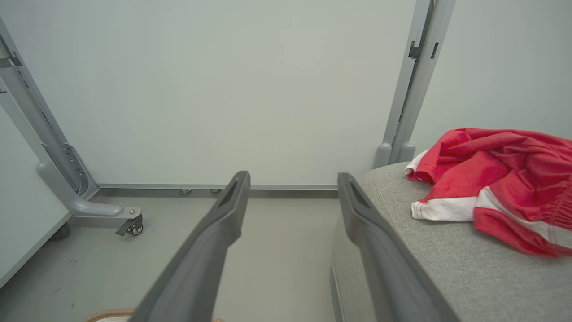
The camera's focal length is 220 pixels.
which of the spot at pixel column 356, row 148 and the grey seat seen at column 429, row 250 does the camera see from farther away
It's the spot at pixel column 356, row 148.
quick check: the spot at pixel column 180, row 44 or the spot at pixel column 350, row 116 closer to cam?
It's the spot at pixel column 180, row 44.
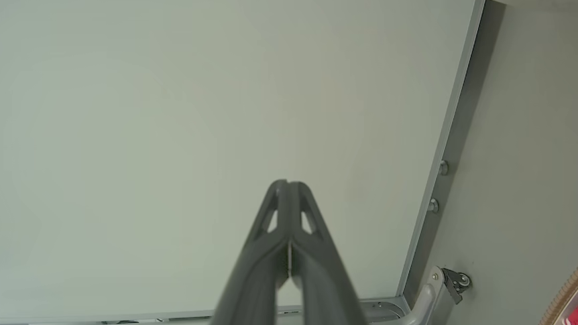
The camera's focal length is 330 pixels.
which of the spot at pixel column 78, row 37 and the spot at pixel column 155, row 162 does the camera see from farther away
It's the spot at pixel column 155, row 162.
